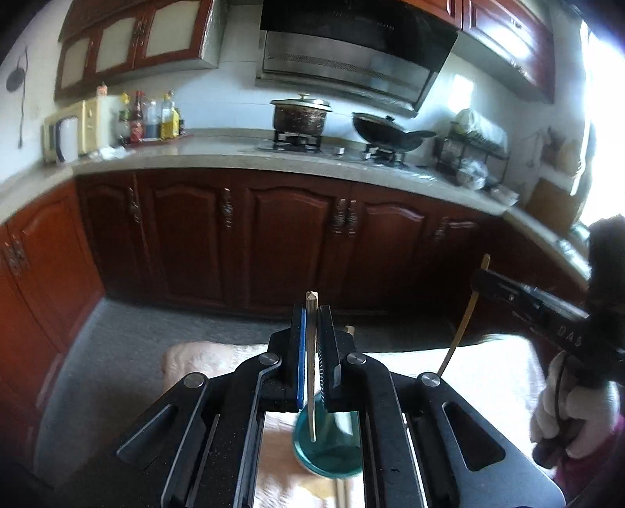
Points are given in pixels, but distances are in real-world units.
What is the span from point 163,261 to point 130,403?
627mm

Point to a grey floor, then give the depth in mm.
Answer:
[117, 352], 782 mm

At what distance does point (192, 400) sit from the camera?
0.05 m

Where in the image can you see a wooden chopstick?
(311, 375)

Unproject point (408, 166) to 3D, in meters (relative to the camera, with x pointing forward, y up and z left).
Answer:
(0.978, 0.405, -0.451)

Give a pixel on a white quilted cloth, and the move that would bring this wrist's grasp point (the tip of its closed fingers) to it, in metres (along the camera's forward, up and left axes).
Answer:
(488, 375), offset (0.259, -0.243, -0.416)

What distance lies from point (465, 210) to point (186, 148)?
1.12 m

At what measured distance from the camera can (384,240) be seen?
0.91m

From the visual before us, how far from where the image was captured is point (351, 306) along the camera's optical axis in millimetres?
1098

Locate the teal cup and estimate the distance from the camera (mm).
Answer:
(328, 449), 227 mm

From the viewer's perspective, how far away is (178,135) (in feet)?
3.01

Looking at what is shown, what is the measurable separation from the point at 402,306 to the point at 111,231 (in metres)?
1.41

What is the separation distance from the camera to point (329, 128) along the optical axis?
115.2cm

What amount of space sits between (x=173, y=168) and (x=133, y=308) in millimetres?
820

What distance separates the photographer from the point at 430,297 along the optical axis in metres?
1.11

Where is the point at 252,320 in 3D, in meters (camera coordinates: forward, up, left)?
(1.149, -0.323, 0.281)

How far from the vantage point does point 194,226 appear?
31.89 inches

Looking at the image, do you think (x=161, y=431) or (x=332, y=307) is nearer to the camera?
(x=161, y=431)

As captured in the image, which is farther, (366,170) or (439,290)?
(439,290)

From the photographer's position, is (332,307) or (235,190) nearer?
(235,190)

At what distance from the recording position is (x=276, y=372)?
7.0cm
